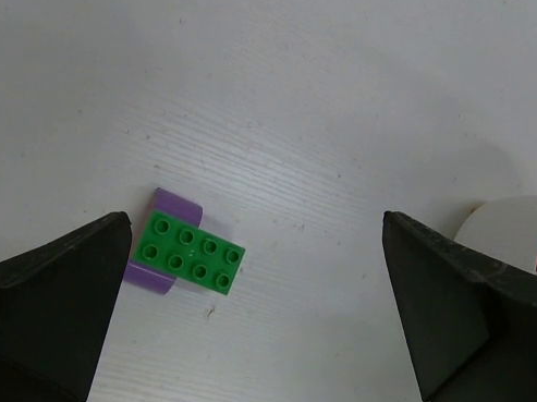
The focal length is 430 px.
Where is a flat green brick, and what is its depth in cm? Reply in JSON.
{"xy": [188, 254], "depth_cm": 25.5}
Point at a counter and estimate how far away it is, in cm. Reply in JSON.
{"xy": [245, 38], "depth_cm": 31.2}
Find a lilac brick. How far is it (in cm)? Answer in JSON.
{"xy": [175, 204], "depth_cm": 27.0}
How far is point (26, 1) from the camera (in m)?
0.26
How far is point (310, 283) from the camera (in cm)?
32.0
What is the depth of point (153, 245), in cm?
24.4
